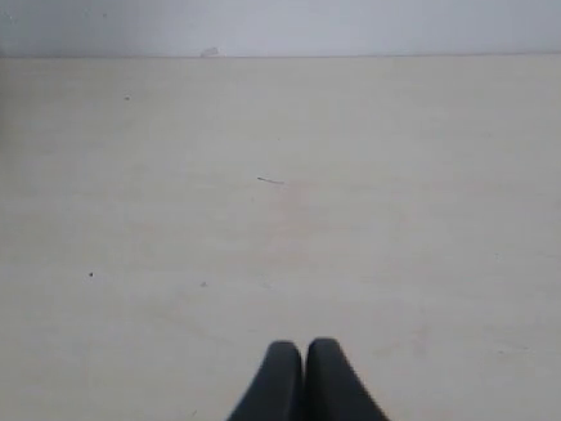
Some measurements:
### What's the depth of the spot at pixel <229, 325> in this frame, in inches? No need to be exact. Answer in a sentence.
The spot at pixel <229, 325> appears at a camera distance of 15 inches.

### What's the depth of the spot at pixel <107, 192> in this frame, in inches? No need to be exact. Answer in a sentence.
The spot at pixel <107, 192> appears at a camera distance of 20 inches.

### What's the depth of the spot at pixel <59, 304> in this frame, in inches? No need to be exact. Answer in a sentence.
The spot at pixel <59, 304> appears at a camera distance of 16 inches.

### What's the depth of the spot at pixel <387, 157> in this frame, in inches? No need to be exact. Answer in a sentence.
The spot at pixel <387, 157> appears at a camera distance of 20 inches.

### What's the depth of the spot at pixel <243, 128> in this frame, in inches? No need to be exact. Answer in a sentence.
The spot at pixel <243, 128> appears at a camera distance of 22 inches.

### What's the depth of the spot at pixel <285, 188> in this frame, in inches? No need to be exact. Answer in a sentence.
The spot at pixel <285, 188> appears at a camera distance of 19 inches.

